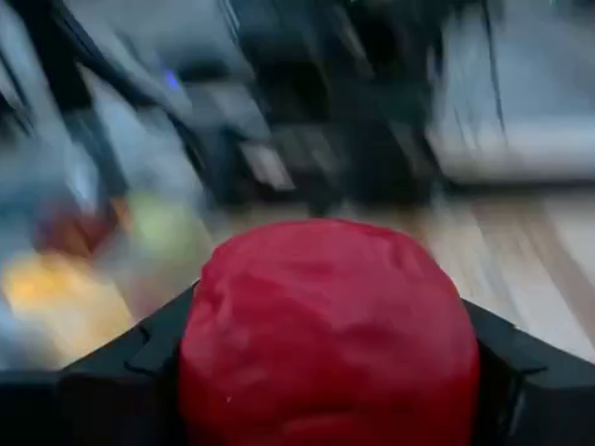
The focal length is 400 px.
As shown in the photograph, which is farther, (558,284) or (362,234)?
(558,284)

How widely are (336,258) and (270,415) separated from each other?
0.03 m

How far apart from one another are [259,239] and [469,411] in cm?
4.6

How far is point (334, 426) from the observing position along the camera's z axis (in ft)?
0.20

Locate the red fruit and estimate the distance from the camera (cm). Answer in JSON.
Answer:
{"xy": [327, 335], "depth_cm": 6.3}

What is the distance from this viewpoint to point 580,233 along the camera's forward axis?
458mm

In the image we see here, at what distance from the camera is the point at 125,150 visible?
1.497ft

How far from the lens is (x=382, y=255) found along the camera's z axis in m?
0.08

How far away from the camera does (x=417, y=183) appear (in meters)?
0.51

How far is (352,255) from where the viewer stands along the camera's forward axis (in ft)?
0.24

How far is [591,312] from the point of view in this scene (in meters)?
0.38

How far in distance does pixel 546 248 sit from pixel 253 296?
463 millimetres

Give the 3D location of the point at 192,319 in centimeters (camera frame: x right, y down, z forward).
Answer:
(-1.9, 1.7, 7.0)

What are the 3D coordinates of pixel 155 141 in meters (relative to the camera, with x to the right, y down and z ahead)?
(-0.167, -0.095, 0.463)

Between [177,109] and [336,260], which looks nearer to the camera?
[336,260]

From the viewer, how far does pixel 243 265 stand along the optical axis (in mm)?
73

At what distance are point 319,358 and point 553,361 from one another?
0.04m
